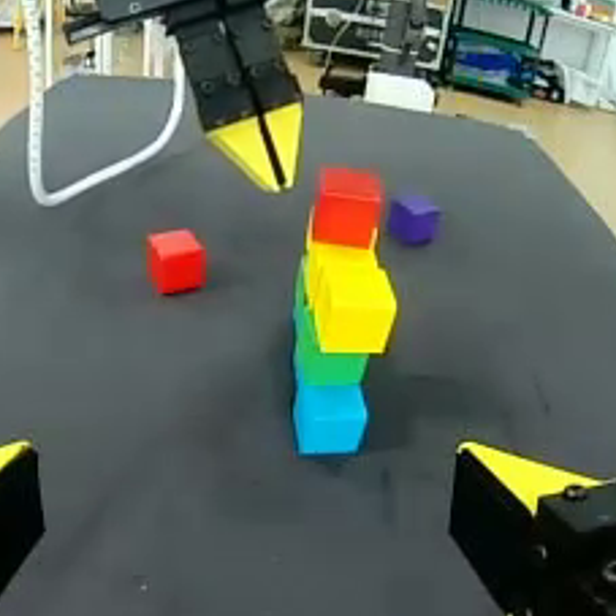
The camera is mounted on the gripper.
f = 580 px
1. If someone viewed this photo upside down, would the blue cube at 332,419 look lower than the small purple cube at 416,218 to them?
no
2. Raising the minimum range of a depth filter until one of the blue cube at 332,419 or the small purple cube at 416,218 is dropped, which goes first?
the blue cube
